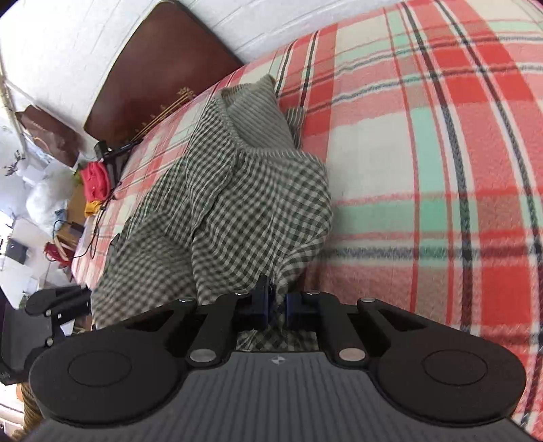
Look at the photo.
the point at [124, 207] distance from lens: 596 mm.
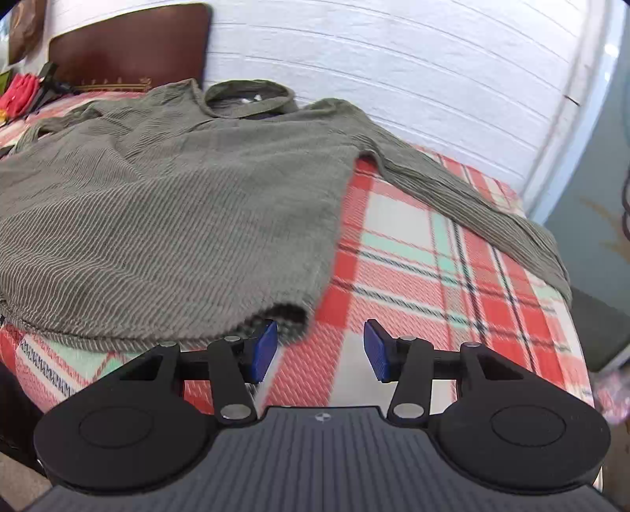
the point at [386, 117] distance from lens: 553 mm.
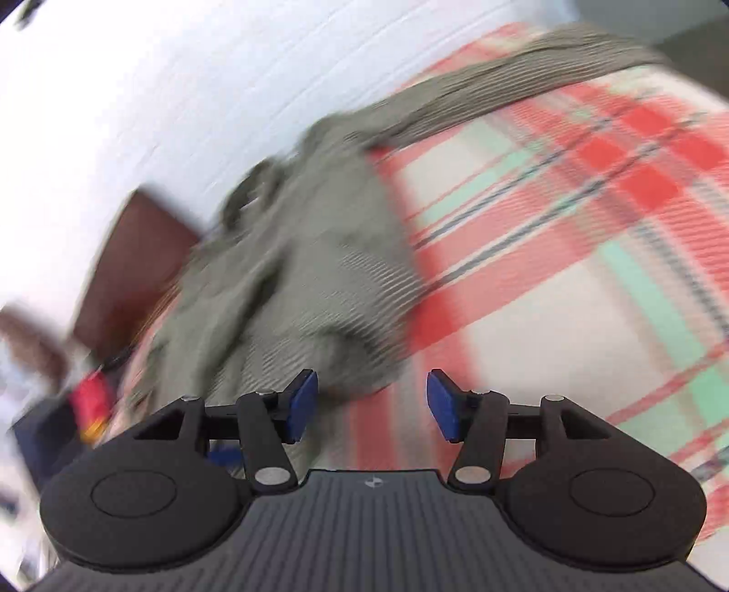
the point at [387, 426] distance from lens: 182 mm.
